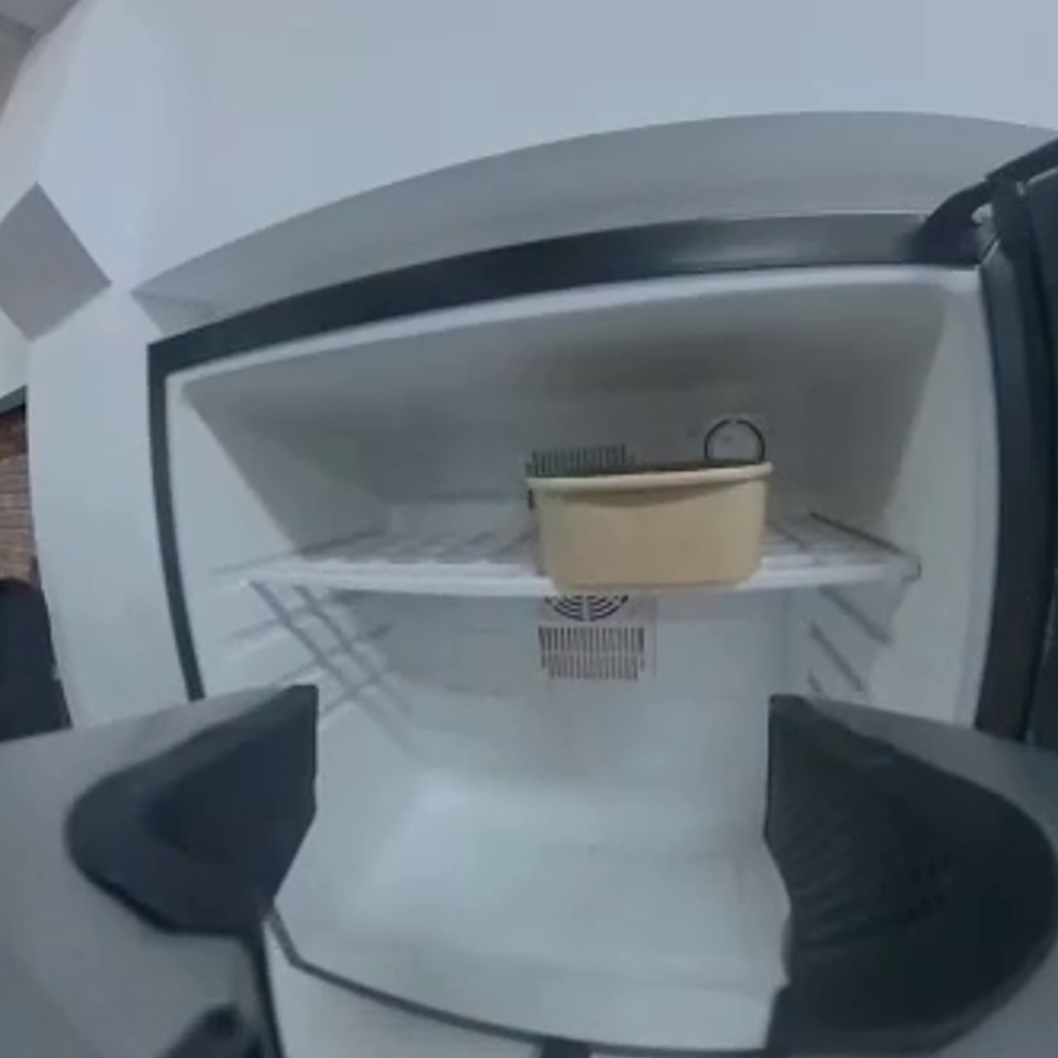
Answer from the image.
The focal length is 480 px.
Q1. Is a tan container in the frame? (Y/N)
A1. Y

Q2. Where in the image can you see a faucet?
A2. not in view

